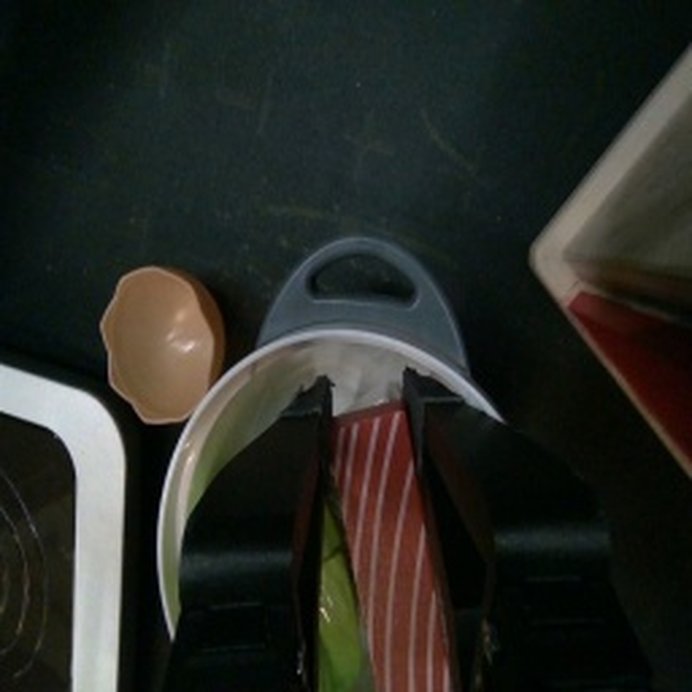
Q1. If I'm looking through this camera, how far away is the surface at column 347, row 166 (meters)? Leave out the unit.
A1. 0.147

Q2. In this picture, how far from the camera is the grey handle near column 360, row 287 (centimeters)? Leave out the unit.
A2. 15.4

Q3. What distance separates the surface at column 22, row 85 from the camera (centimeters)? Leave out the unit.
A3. 16.6

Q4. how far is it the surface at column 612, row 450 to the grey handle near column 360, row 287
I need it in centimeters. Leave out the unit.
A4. 9.6

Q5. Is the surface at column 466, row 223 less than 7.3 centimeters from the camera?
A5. No.

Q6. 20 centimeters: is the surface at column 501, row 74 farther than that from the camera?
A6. No.

